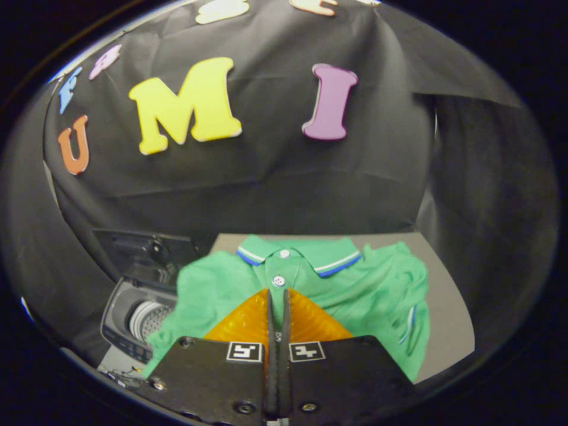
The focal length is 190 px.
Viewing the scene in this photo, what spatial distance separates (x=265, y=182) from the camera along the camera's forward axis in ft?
2.023

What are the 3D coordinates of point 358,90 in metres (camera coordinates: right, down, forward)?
(0.227, -0.427, 0.423)

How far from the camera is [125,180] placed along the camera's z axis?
0.542m

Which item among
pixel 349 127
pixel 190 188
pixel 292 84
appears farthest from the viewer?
pixel 190 188

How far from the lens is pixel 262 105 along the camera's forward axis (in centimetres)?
45.1

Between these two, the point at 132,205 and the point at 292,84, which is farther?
the point at 132,205

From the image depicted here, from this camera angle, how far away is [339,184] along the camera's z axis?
2.054ft

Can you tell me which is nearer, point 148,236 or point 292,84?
point 148,236

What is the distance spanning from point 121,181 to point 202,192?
1.249 ft

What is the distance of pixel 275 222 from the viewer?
2.355ft

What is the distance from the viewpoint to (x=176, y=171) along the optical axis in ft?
1.816

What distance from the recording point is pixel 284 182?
62.1 cm

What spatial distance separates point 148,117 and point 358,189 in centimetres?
76.4

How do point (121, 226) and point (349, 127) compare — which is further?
point (121, 226)

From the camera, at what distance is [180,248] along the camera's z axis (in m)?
0.329

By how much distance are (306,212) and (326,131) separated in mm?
335

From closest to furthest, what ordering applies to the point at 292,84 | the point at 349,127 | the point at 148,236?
the point at 148,236 → the point at 292,84 → the point at 349,127

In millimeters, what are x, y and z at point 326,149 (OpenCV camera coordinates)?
(132, -227, 555)

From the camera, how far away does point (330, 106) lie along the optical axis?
18.27 inches

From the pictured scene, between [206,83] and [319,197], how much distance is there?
57.0 centimetres

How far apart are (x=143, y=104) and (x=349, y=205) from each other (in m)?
0.831

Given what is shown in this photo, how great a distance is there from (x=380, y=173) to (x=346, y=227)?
279mm

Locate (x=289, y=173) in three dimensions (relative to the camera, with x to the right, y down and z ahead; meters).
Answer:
(0.016, -0.145, 0.603)
